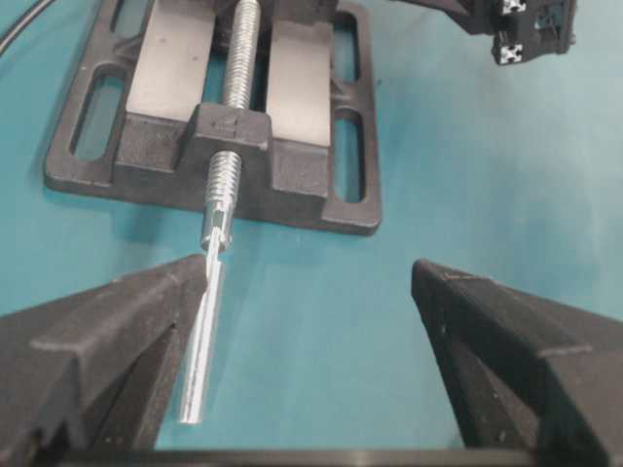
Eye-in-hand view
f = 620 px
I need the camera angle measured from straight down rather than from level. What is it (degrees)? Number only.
38
